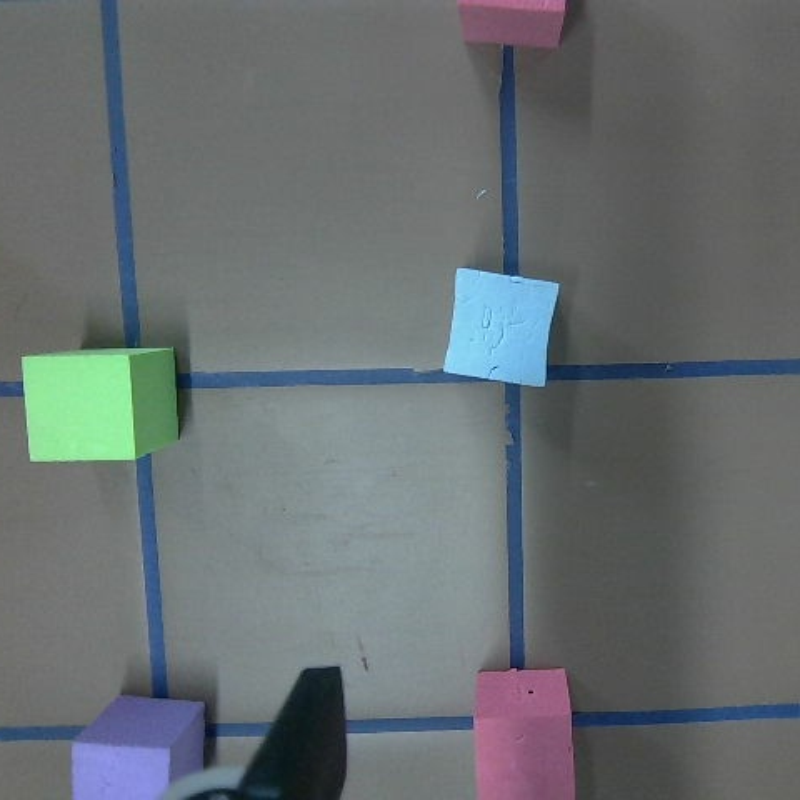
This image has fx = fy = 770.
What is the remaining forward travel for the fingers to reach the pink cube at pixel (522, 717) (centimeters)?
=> 29.3 cm.
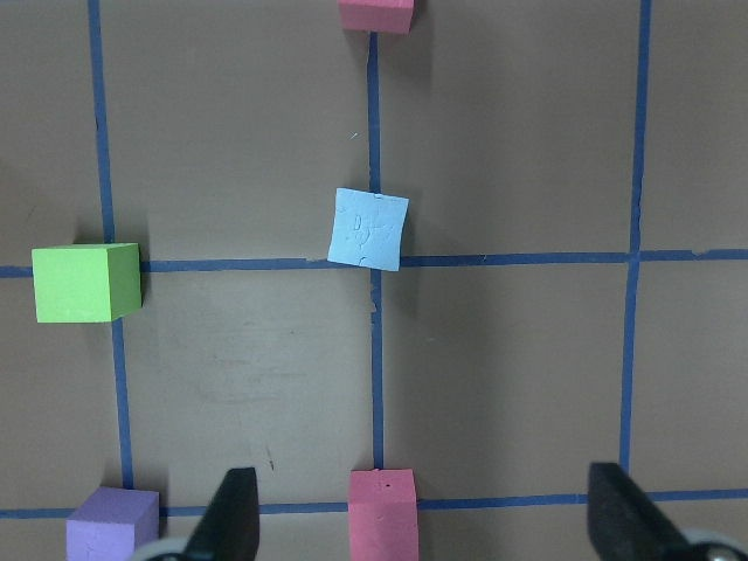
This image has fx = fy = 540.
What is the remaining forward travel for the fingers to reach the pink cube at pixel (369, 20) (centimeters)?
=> 31.7 cm.
